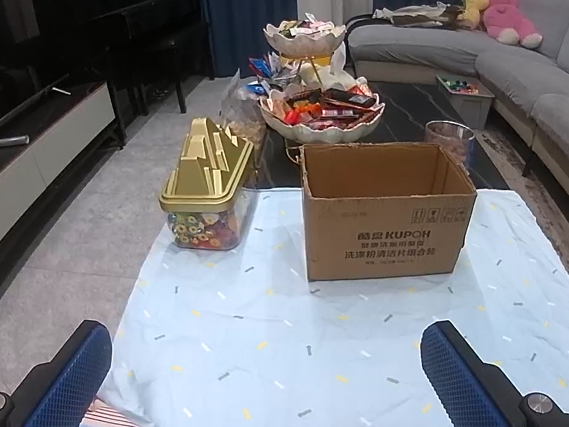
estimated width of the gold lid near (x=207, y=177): 10.2 centimetres
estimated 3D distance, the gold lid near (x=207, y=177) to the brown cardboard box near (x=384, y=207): 26.6 centimetres
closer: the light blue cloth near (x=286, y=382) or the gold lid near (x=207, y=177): the light blue cloth
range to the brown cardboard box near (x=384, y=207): 46.0 centimetres
